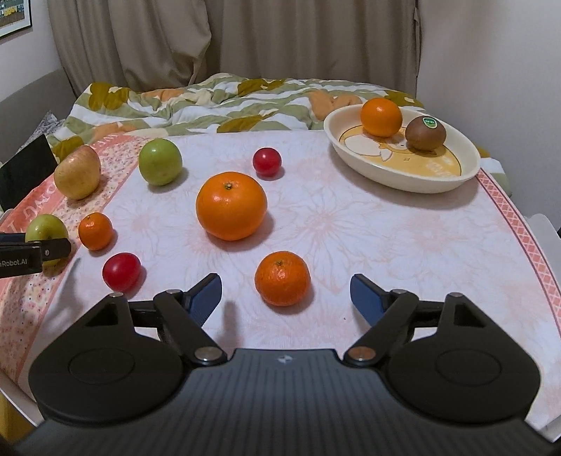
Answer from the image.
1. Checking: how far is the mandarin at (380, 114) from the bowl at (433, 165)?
0.094 meters.
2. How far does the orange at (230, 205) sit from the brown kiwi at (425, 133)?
0.251 meters.
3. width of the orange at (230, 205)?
0.056 meters.
